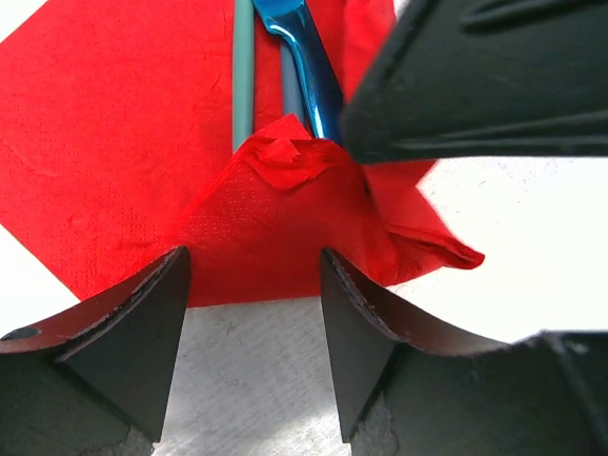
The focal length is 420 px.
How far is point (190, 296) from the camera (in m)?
0.153
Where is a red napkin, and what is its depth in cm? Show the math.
Position in the image: (87, 132)
Edge pixels: (39, 10), (311, 294)
Size in the image = sqrt((311 - 39)^2 + (294 - 10)^2) = 393 px
True size: about 15.3 cm
Distance = focal length * true size / size in the image = 420 * 15.3 / 393 = 16.4 cm
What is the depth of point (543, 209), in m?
0.176
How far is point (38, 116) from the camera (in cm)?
15.7
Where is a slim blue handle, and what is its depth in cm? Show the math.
Position in the image: (321, 92)
Edge pixels: (286, 13), (340, 141)
Size in the image = sqrt((340 - 286)^2 + (141 - 13)^2) = 139 px
True size: about 5.5 cm
Distance = focal length * true size / size in the image = 420 * 5.5 / 139 = 16.6 cm
